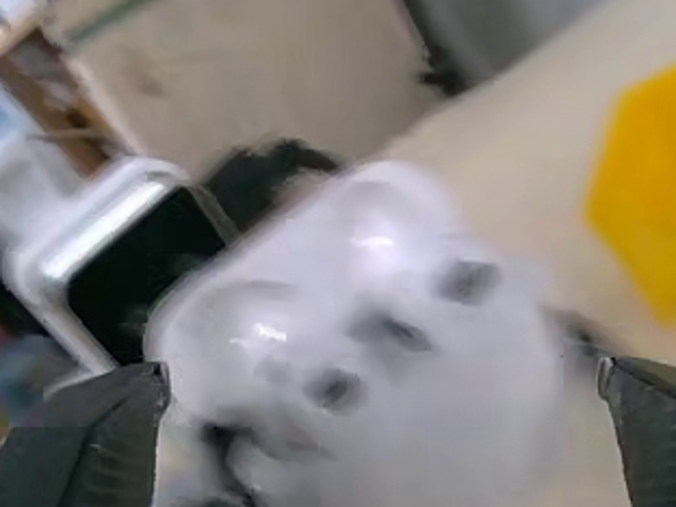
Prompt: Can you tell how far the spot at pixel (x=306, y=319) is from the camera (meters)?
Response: Roughly 0.133 m.

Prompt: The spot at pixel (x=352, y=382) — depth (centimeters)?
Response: Looks like 12.7 cm.

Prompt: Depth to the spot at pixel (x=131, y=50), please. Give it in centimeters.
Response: The camera is 103.0 cm from the spot at pixel (x=131, y=50).

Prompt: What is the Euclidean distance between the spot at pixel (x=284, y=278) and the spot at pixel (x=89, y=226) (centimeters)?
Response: Somewhere around 8.9 cm.

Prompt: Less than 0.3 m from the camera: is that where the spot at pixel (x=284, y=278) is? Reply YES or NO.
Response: YES

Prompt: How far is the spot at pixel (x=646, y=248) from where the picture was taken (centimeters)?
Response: That's 38.0 cm.

